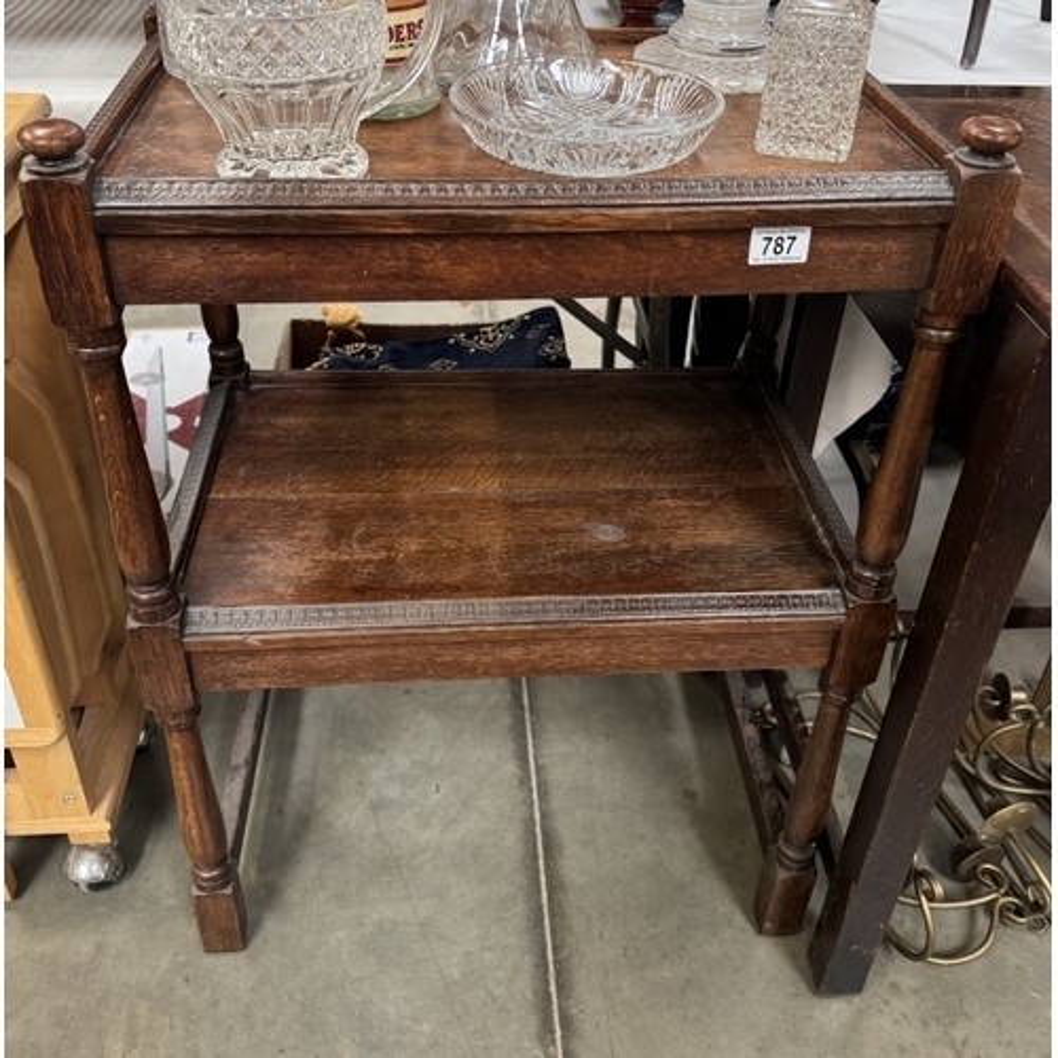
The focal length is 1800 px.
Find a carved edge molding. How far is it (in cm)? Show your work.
Location: (521, 191)
Opposite edges: (96, 197), (953, 191)
Size in the image = sqrt((953 - 96)^2 + (197 - 191)^2) = 857 px
Real size ≈ 58.2 cm
Distance from the camera = focal length * real size / size in the image = 1800 * 58.2 / 857 = 122.2 cm
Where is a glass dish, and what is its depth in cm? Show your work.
Location: (587, 115)
Opposite edges: (455, 111), (718, 119)
Size in the image = sqrt((718 - 455)^2 + (119 - 111)^2) = 263 px
Real size ≈ 19.8 cm
Distance from the camera = focal length * real size / size in the image = 1800 * 19.8 / 263 = 135.5 cm
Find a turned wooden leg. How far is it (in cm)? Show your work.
Location: (161, 640)
Opposite edges: (94, 335), (229, 949)
Size in the image = sqrt((229 - 94)^2 + (949 - 335)^2) = 629 px
Real size ≈ 47.8 cm
Distance from the camera = focal length * real size / size in the image = 1800 * 47.8 / 629 = 136.8 cm
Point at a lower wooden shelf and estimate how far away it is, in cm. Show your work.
Location: (502, 530)
Opposite edges: (172, 530), (845, 530)
Size in the image = 845 - 172 = 673 px
Real size ≈ 55.0 cm
Distance from the camera = focal length * real size / size in the image = 1800 * 55.0 / 673 = 147.1 cm
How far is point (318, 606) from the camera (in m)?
1.389
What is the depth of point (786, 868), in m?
1.600
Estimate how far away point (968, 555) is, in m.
1.340
